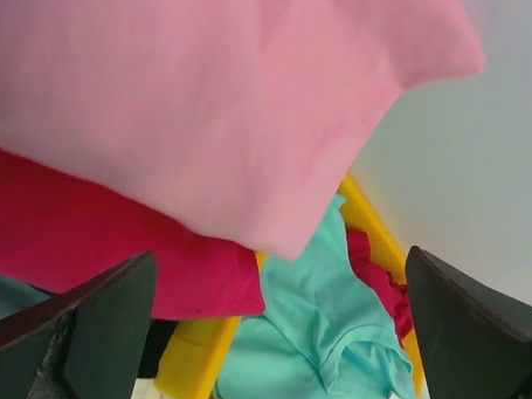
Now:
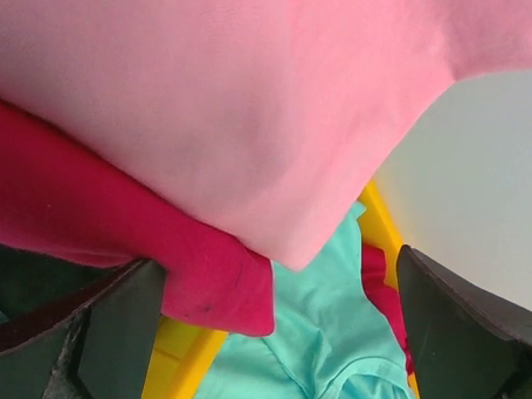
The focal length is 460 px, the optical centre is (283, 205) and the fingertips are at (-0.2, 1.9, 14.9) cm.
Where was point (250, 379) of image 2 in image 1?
[264, 355]
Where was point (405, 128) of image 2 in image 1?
[367, 133]
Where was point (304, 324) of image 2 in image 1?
[303, 304]
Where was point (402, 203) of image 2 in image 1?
[377, 189]
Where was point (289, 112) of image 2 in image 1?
[268, 142]
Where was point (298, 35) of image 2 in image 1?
[271, 79]
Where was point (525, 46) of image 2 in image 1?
[452, 61]
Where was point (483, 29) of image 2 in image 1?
[417, 52]
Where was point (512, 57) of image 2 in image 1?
[444, 70]
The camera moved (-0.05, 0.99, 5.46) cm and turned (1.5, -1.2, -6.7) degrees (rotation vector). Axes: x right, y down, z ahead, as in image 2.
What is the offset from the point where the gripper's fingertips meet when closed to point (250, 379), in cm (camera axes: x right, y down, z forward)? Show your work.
Same point in image 1: (264, 355)
Lens distortion: small, but the shift is too small to rely on once the turn is undone
Estimated depth ≈ 29.8 cm
Right of the camera = (x - centre x) × depth / focal length = (250 - 283) × 29.8 / 460 = -2.1 cm
Down from the camera = (y - centre y) × depth / focal length = (379 - 205) × 29.8 / 460 = 11.3 cm
Offset = (right, down, depth) - fingertips = (-2.1, 11.3, 29.8) - (-0.2, 1.9, 14.9) = (-1.9, 9.4, 14.9) cm
Between the fingers? no
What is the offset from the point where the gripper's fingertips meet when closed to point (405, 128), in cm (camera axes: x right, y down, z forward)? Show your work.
Same point in image 1: (367, 133)
Lens distortion: small
With the camera's turn undone = (367, 133) rotated by (-1.5, 1.2, 6.7) degrees = (384, 156)
Shift in y = 156 - 128 = 28 px
Pixels from centre = 156 - 205 = -49 px
Depth = (focal length × move down - pixels from centre × move ahead) / shift = (460 × 0.99 - (-49) × 5.46) / 28 = (455.4 - (-267.54)) / 28 = 722.94 / 28 = 25.8 cm
Right of the camera = (x - centre x) × depth / focal length = (405 - 283) × 25.8 / 460 = 6.8 cm
Down from the camera = (y - centre y) × depth / focal length = (128 - 205) × 25.8 / 460 = -4.3 cm
Offset = (right, down, depth) - fingertips = (6.8, -4.3, 25.8) - (-0.2, 1.9, 14.9) = (7.0, -6.2, 10.9) cm
Between the fingers? no
